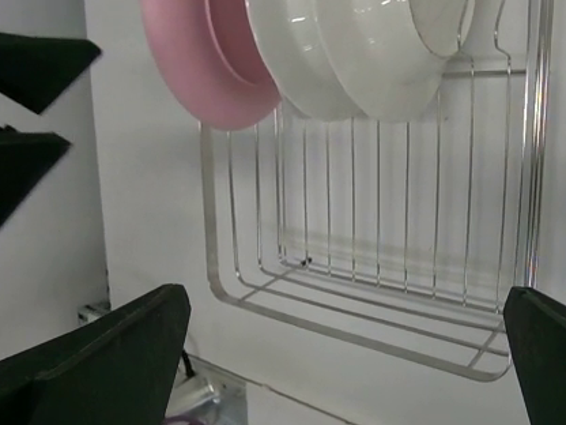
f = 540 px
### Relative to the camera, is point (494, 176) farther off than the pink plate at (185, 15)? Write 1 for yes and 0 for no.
1

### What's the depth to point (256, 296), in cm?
Point (256, 296) appears at a camera distance of 66.2 centimetres.

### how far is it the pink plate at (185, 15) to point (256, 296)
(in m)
The 3D distance between the pink plate at (185, 15) and point (256, 296) comes to 0.376 metres.

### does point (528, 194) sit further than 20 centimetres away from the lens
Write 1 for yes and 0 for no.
1

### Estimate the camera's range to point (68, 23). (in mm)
In camera coordinates, point (68, 23) has a depth of 929 millimetres.

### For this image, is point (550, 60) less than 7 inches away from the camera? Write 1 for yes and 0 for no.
0

